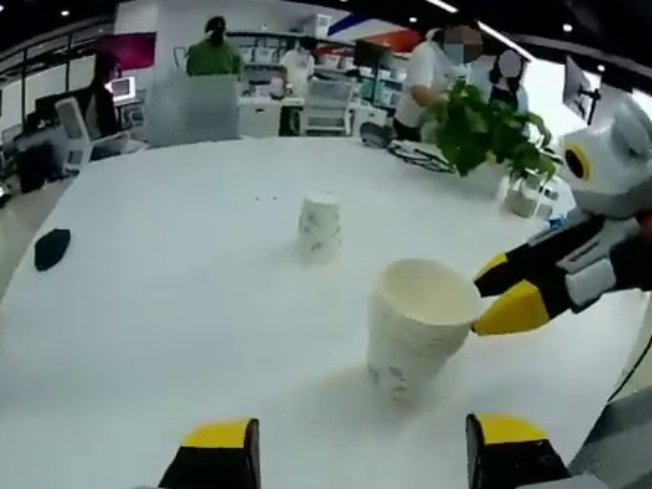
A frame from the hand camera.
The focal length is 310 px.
Q1. If someone looked at this image through the back of the sheet, on which side of the cup would they see the plant, right or left?
A. left
B. right
A1. A

Q2. If a finger tracing straight across the picture must touch the cup before the plant, does it start from the left or right?
A. right
B. left
A2. B

